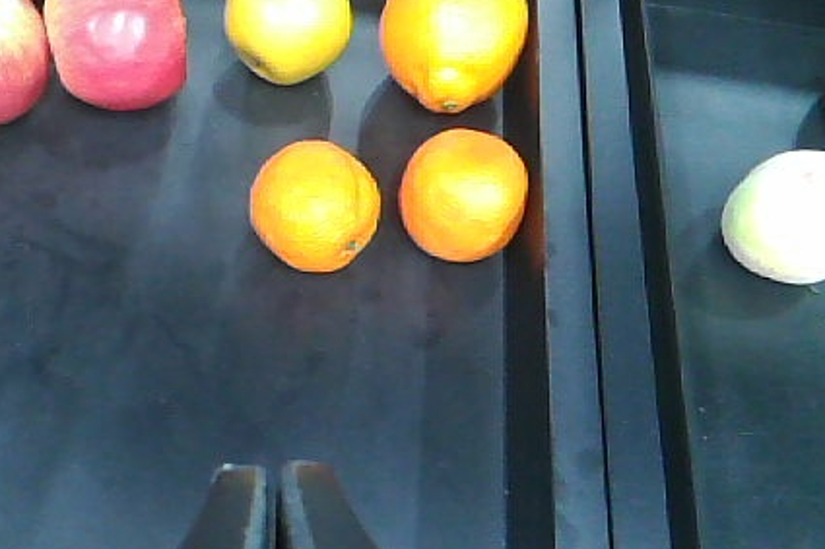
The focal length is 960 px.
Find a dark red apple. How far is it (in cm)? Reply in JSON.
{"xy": [113, 16], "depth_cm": 56.4}
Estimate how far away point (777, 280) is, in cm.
58.3
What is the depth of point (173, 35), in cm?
58.4
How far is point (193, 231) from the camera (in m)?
0.585
